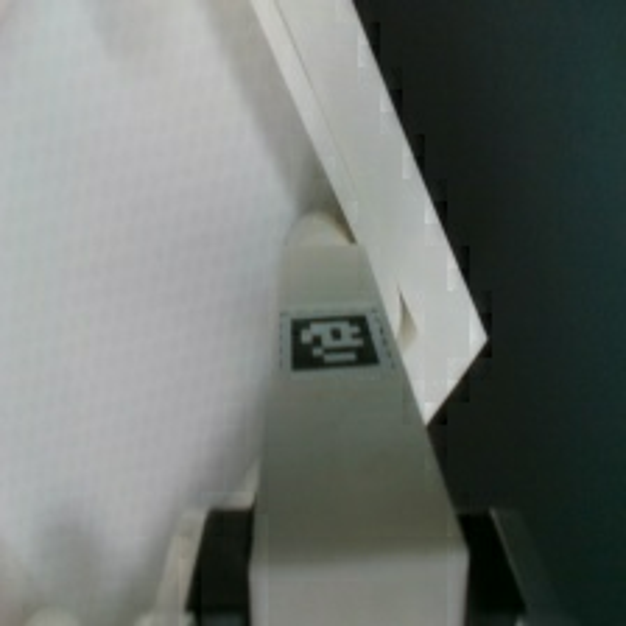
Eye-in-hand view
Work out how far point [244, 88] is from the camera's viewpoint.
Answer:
Depth: 7.0 in.
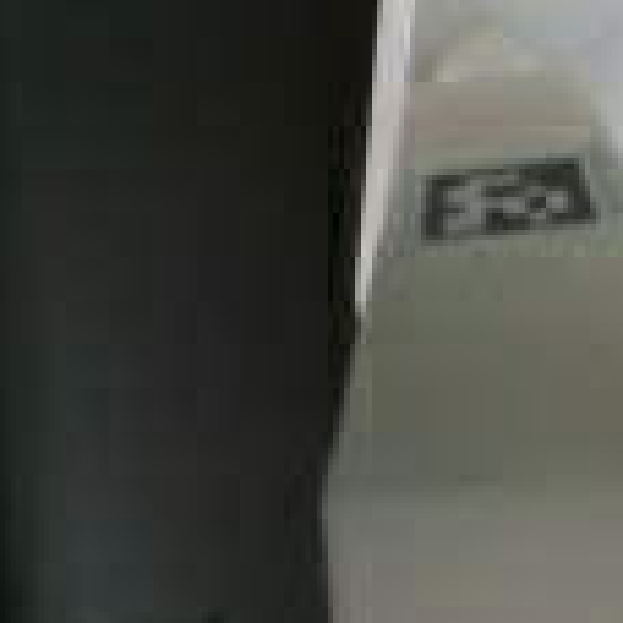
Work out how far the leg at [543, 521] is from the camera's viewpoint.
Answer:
Depth: 2.3 in.
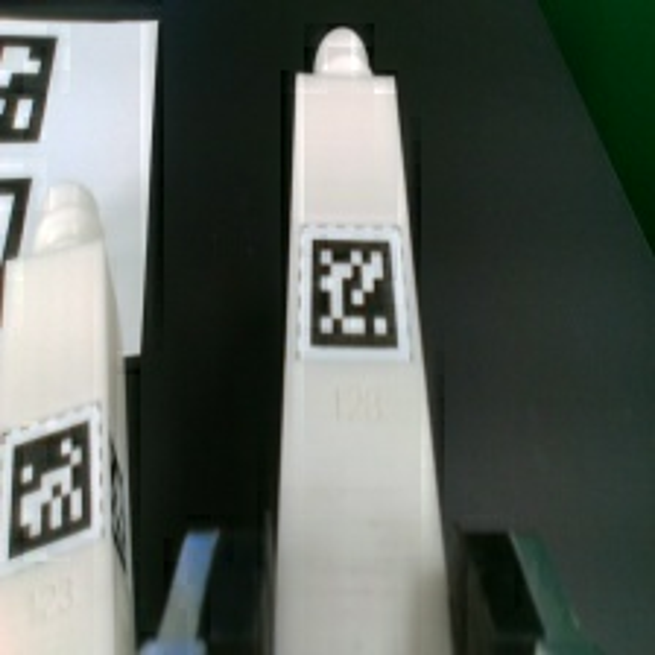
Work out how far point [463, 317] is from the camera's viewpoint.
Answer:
Depth: 8.4 in.
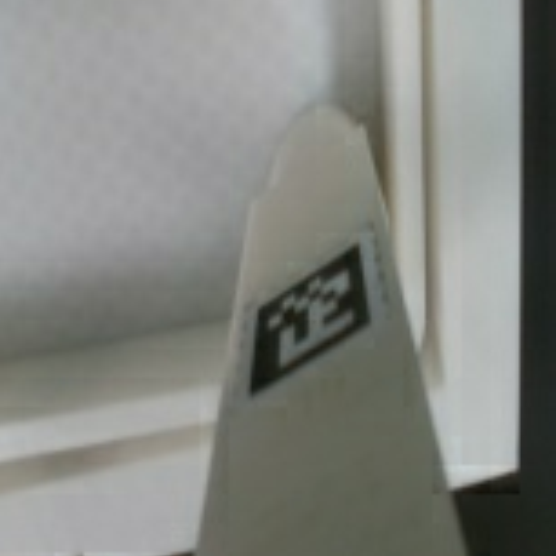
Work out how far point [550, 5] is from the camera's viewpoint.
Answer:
Depth: 6.4 in.
